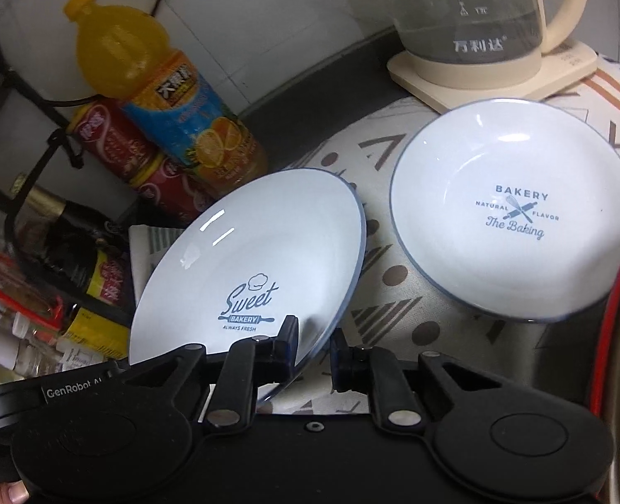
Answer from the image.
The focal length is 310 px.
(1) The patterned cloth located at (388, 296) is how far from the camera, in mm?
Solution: about 193 millimetres
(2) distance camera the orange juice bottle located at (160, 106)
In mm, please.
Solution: about 220 millimetres
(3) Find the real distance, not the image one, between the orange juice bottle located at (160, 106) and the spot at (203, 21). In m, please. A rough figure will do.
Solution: about 0.12 metres
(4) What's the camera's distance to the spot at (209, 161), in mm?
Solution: about 277 millimetres
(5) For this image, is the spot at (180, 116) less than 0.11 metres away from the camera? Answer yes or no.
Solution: no
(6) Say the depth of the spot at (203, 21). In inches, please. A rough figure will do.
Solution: about 10 inches
